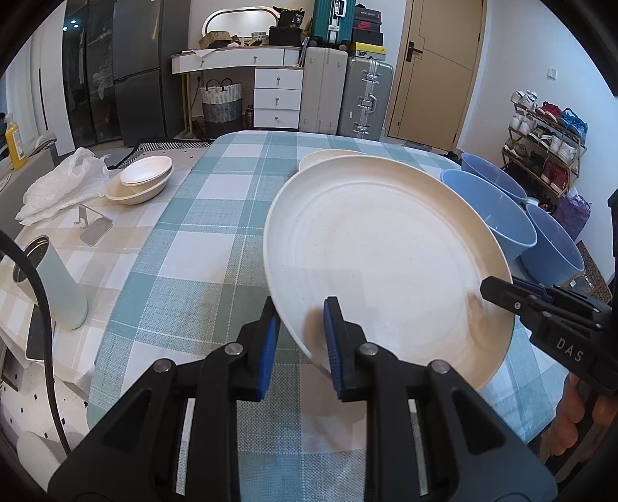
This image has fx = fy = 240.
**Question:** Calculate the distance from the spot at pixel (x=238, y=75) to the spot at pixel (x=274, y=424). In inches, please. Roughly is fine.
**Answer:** My estimate is 103 inches.

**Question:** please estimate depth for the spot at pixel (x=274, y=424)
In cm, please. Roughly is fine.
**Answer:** That's 16 centimeters.

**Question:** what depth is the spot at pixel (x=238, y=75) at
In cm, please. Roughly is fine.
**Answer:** I'd say 191 centimeters.

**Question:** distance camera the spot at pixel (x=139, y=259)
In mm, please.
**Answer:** About 281 millimeters from the camera.

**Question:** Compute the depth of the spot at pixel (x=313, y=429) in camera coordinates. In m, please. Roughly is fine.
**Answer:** The depth is 0.16 meters.

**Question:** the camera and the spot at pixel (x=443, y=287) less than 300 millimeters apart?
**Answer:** Yes

